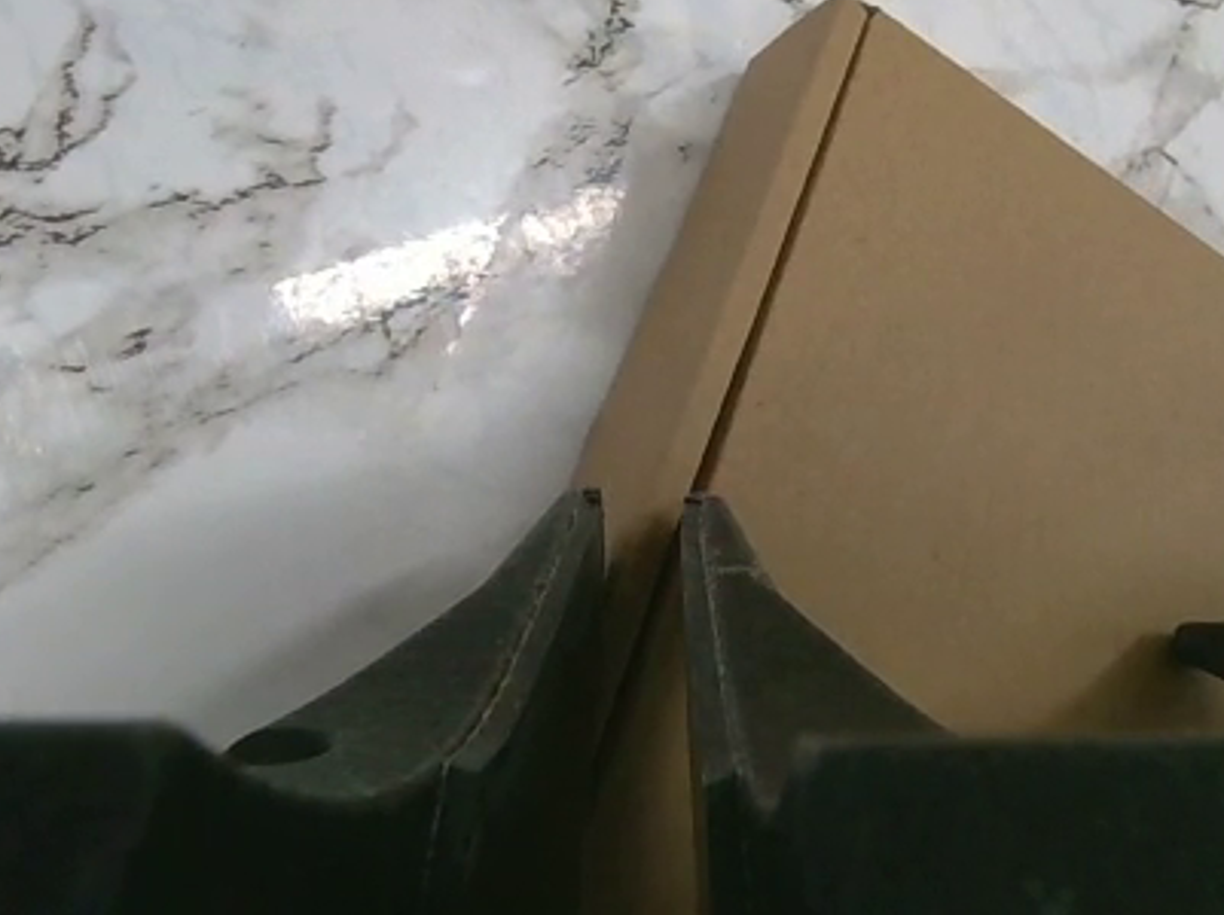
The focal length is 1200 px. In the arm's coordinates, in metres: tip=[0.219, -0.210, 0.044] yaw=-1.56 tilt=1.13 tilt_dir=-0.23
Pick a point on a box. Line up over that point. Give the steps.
Box: pixel (1011, 434)
Going straight down, the gripper lands at: (638, 525)
Offset right in the picture ≈ 0.060 m
Offset up in the picture ≈ 0.015 m
Picture right, in the arm's axes = (cos(yaw), sin(yaw)) = (cos(-1.56), sin(-1.56)) = (0.011, -1.000)
Picture up, in the arm's axes = (-sin(yaw), cos(yaw)) = (1.000, 0.011)
Move = offset right · picture right + offset up · picture up = 0.060 · (0.011, -1.000) + 0.015 · (1.000, 0.011) = (0.016, -0.060) m
Target = tip + move = (0.219, -0.210) + (0.016, -0.060) = (0.235, -0.270) m
Length of the move = √(0.016² + (-0.060)²) = 0.062 m
Lined up before the move (within 0.02 m)? 0.062 ≥ 0.02, so no
